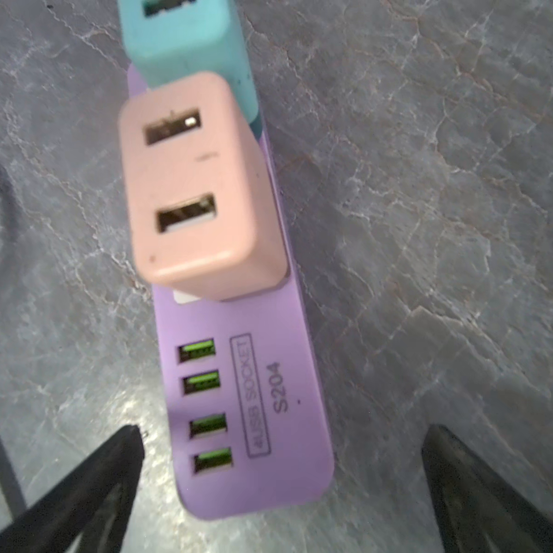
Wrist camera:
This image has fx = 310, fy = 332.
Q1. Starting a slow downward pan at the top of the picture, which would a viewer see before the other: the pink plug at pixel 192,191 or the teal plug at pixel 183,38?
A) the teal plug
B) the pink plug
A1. A

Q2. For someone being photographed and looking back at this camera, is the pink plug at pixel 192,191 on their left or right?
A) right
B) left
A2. A

